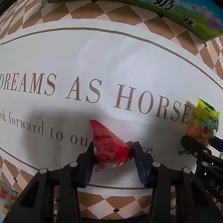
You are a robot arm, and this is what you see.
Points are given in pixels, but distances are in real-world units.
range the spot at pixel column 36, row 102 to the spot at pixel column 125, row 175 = 14.0 cm.
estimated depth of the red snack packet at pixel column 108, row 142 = 9.1 cm.
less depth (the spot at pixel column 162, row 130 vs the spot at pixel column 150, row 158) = The spot at pixel column 150, row 158.
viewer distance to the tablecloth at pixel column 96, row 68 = 9.9 cm.
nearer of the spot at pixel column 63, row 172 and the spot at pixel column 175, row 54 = The spot at pixel column 63, row 172.
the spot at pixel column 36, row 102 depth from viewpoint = 9.7 cm.
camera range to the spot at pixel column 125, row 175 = 11.5 cm.
